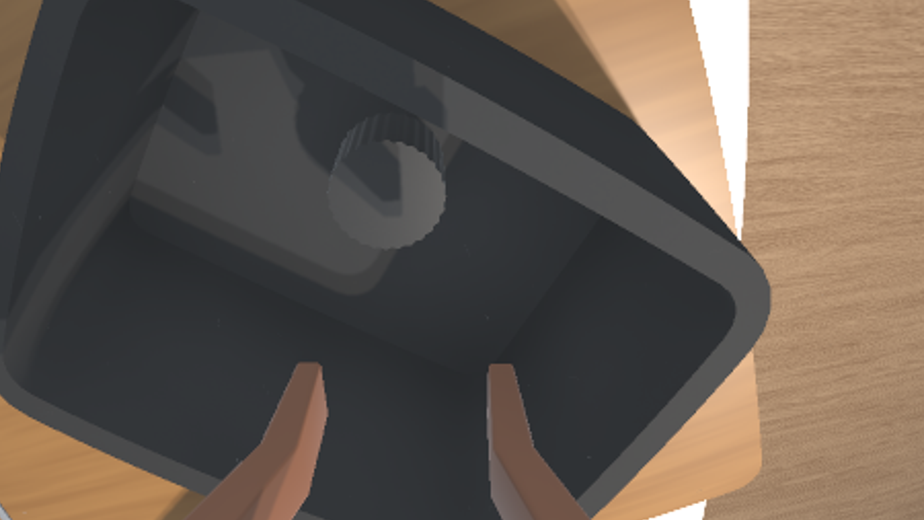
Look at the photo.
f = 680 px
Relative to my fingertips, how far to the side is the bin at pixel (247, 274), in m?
Left: 0.049m

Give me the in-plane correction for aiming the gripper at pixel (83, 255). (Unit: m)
Left: 0.079m, up: 0.012m

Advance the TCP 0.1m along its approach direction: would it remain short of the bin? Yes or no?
No

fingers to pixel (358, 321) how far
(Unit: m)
Approximately 0.073m

